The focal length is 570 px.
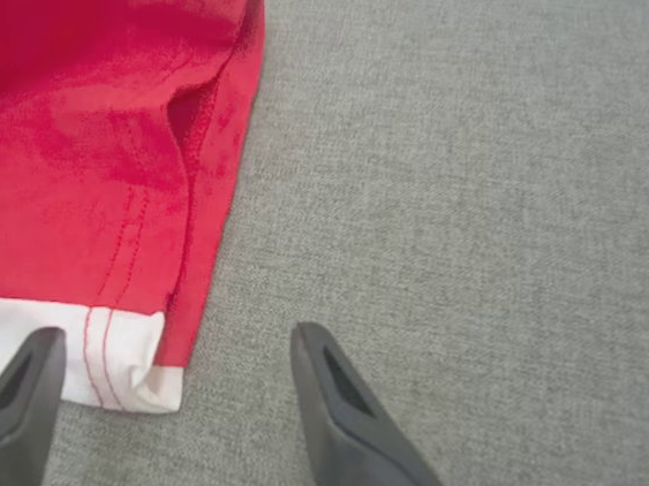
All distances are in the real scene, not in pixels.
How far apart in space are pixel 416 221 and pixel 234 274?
1.91 inches

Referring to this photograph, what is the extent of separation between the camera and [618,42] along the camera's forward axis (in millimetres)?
207

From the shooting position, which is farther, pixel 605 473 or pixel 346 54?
pixel 346 54

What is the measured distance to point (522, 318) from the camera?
0.137m

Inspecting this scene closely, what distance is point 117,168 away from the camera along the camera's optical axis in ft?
0.529

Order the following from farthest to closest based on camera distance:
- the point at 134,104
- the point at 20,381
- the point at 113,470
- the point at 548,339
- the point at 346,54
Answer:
the point at 346,54
the point at 134,104
the point at 548,339
the point at 113,470
the point at 20,381

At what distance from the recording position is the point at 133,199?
15.5cm

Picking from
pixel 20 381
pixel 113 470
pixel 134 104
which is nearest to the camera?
pixel 20 381

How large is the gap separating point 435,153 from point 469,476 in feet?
0.294

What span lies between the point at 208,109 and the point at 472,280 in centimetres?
9.1

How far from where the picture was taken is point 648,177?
0.167 m

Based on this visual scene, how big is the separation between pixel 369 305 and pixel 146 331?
0.052m

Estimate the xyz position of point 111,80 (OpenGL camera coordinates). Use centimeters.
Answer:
(-6.6, 5.2, -17.6)

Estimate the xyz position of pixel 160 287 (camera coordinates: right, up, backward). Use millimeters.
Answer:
(-40, -10, -135)

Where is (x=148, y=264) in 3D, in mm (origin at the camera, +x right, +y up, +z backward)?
(-44, -5, -140)

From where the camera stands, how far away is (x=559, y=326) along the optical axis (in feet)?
0.448

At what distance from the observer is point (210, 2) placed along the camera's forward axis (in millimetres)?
179

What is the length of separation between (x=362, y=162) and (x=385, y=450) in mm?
100

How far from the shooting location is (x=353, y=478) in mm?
83

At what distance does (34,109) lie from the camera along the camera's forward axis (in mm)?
173

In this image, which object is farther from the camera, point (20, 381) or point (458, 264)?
point (458, 264)

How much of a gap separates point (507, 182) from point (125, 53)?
121 millimetres

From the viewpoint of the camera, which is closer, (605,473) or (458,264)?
(605,473)
